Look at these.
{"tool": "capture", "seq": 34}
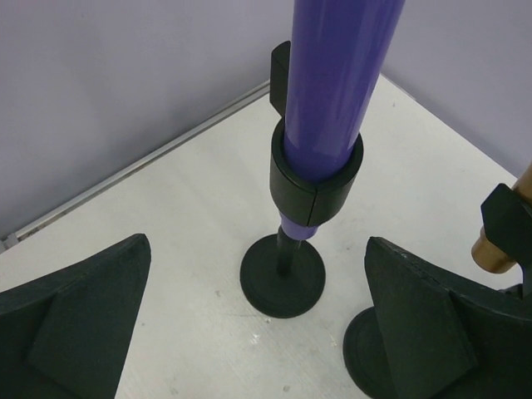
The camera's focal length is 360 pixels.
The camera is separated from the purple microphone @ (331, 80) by 0.123 meters.
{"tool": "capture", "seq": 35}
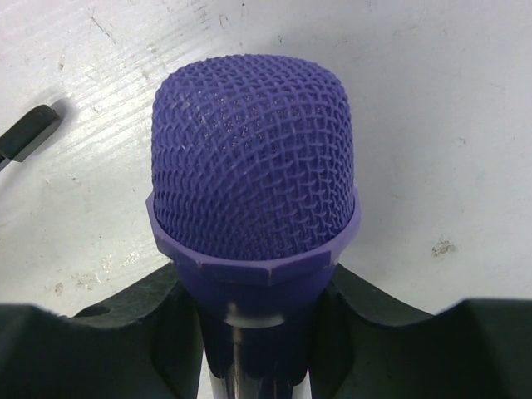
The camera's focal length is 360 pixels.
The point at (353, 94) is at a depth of 0.135 meters.
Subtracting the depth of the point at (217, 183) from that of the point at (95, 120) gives 0.062 meters.
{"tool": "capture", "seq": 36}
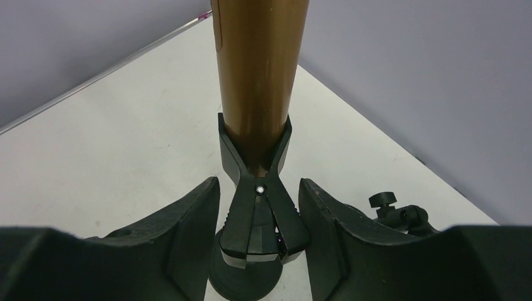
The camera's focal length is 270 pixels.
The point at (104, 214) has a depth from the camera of 0.399 meters.
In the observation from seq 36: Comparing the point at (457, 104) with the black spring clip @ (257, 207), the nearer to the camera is the black spring clip @ (257, 207).
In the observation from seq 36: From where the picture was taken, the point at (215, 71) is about 0.535 meters away.
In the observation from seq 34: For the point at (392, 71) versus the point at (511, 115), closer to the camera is the point at (511, 115).
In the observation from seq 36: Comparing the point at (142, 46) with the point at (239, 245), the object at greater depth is the point at (142, 46).
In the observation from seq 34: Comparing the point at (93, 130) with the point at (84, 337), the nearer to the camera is the point at (84, 337).
